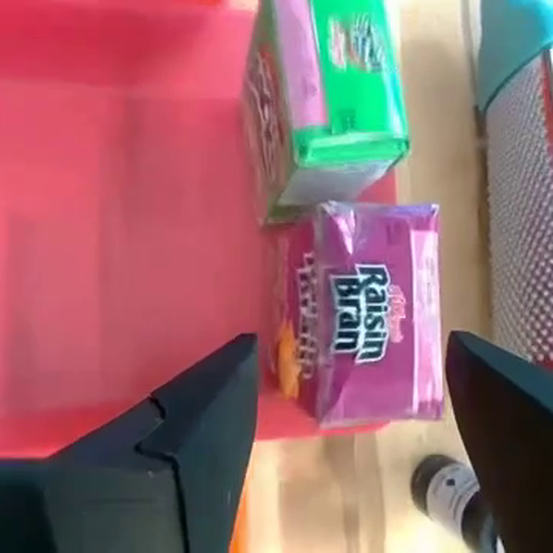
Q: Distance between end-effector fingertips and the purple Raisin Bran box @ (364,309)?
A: ~4.5 cm
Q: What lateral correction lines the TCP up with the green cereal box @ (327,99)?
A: left by 0.7 cm
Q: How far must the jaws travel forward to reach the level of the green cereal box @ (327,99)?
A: ~7.3 cm
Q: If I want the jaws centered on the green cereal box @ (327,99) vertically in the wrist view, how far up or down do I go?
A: up by 5.2 cm
